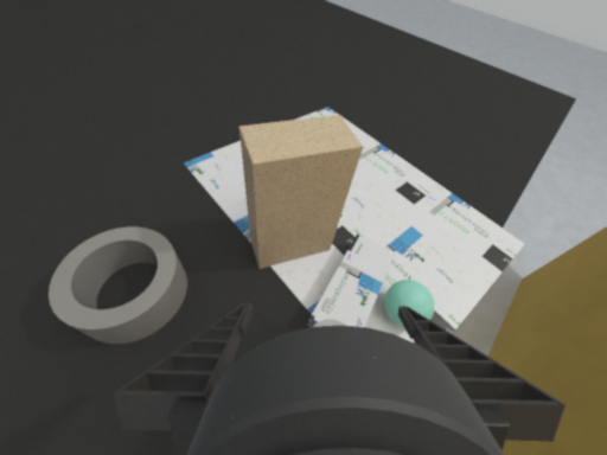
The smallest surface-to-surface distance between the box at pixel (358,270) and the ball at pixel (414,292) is 0.3 inches.
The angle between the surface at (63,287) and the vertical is 90°.
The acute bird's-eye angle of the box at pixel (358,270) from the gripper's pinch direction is 62°.
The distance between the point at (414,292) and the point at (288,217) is 5.9 inches.
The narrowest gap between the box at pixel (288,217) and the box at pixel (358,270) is 0.9 inches.
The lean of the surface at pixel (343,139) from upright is 90°.
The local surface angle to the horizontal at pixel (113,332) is 89°.
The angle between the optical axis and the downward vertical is 37°.
